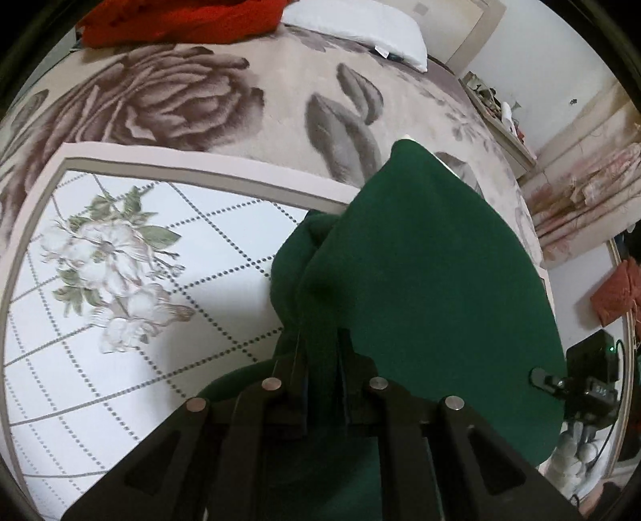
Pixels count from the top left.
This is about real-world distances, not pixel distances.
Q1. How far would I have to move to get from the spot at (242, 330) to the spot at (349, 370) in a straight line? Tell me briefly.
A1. Estimated: 10.1 cm.

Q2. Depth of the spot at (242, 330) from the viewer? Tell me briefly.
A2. It's 16.2 cm away.

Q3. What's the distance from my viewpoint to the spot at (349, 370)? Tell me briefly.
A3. It's 8.6 cm away.

